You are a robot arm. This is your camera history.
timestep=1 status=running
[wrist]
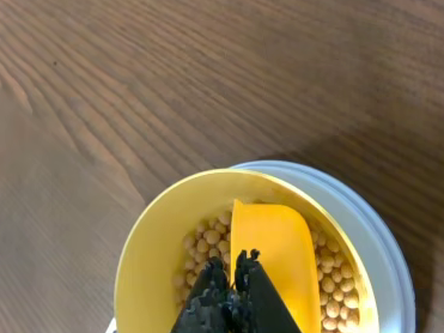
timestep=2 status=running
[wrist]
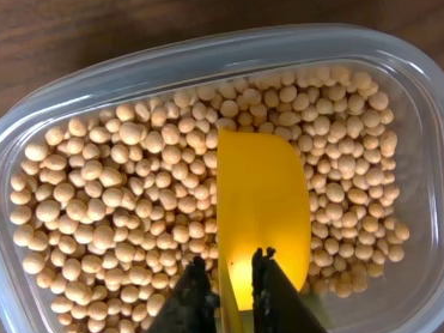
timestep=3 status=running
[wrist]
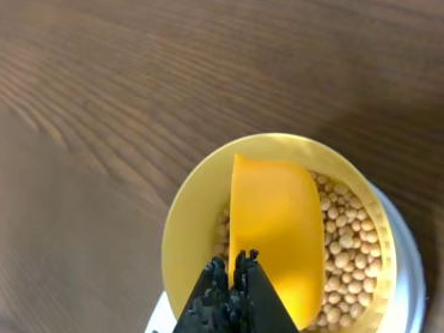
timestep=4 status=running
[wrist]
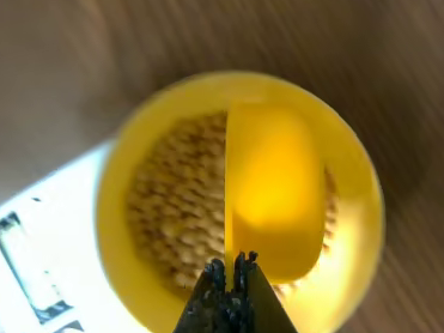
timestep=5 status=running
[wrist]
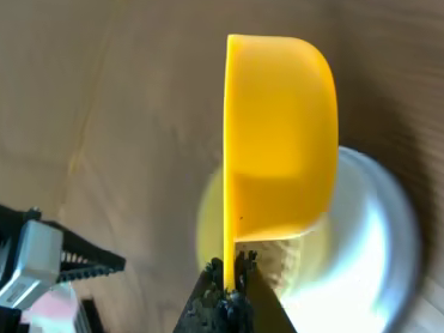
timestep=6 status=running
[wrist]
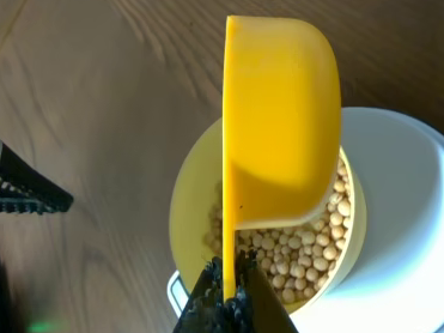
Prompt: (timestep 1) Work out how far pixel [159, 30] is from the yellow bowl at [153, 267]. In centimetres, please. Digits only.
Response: 19.0

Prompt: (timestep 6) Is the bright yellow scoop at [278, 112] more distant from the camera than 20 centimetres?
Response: no

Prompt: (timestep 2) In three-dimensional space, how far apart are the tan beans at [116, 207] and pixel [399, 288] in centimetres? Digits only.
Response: 11.0

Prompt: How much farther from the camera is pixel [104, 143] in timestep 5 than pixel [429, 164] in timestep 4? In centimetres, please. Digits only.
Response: 59.1

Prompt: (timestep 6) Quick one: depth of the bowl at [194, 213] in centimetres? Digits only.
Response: 25.4

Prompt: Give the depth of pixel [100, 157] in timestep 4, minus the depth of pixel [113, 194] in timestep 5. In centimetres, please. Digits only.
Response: -51.8

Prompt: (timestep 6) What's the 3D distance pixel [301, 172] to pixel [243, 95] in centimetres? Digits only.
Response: 2.5

